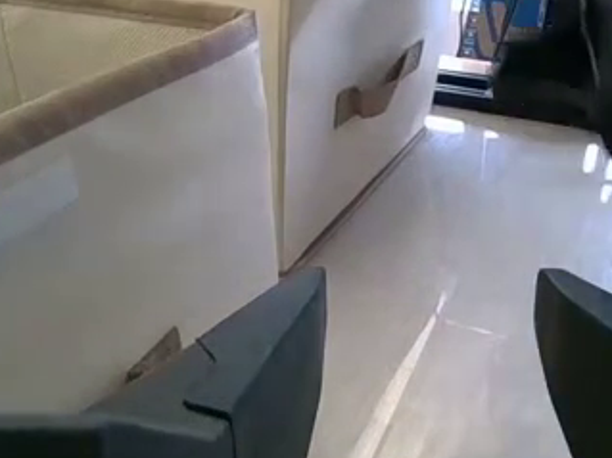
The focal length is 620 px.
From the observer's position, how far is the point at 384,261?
1.484 feet

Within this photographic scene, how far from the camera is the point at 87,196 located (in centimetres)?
17.7

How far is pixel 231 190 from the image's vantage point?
24.4cm

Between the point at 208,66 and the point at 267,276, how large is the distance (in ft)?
0.39

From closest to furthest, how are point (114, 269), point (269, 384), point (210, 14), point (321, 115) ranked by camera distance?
point (269, 384) → point (114, 269) → point (210, 14) → point (321, 115)

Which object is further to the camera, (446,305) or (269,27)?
(446,305)

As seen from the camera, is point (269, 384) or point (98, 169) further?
point (98, 169)

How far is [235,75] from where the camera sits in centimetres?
22.2

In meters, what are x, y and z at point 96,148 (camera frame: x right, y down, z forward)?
(-0.057, -0.022, 0.174)

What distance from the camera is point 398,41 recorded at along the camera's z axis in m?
0.47

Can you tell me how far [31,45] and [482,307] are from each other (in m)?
0.30

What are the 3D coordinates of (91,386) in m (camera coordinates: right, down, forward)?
(-0.067, 0.049, 0.205)

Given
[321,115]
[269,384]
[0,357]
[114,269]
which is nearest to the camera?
[269,384]

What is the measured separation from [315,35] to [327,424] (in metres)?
0.22

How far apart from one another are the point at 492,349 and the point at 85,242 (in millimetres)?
267

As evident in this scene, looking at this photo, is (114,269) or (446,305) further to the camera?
(446,305)

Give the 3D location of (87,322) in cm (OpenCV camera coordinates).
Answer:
(-6.5, 2.8, 19.3)

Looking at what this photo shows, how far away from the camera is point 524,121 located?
660mm

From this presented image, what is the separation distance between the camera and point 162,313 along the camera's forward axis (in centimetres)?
22.8

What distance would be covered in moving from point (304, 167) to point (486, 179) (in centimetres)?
21.9

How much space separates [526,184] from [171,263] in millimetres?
402

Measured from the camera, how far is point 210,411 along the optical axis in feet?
0.21

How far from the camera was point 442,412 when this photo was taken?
1.099ft
